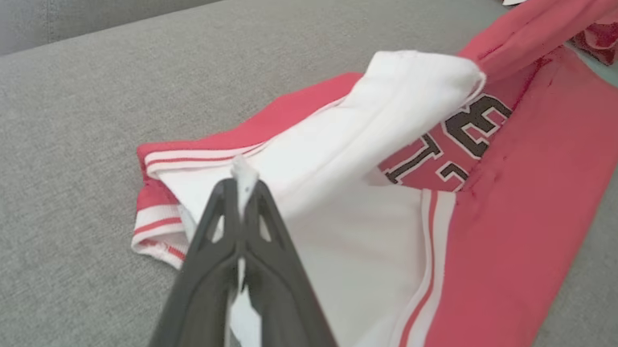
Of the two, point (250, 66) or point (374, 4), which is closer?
point (250, 66)

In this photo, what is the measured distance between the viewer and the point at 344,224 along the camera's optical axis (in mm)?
206

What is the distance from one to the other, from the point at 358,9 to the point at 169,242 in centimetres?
29.8

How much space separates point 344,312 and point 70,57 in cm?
23.6

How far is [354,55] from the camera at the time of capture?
319 mm

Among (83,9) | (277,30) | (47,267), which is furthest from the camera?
(83,9)

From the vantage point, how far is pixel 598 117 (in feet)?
1.184

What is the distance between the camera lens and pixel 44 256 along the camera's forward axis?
158 millimetres

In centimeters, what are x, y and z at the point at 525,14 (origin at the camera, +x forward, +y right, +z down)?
(29.9, 15.2, -11.3)

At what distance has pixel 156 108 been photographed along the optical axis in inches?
9.05

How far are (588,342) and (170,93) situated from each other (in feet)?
0.904

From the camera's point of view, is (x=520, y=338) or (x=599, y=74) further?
(x=599, y=74)

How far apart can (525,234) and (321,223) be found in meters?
0.130

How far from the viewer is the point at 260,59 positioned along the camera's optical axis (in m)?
0.288

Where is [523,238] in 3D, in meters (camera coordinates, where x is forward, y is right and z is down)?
(0.249, 0.122, 0.037)

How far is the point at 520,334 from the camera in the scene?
207mm

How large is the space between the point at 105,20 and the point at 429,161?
35.8 centimetres

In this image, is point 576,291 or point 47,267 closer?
point 47,267

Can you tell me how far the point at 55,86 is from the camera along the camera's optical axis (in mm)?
223

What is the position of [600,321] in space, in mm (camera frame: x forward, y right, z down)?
(244, 161, 82)

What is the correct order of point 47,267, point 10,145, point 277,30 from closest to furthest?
point 47,267, point 10,145, point 277,30

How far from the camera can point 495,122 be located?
1.018 feet

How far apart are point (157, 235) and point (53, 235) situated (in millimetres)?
48
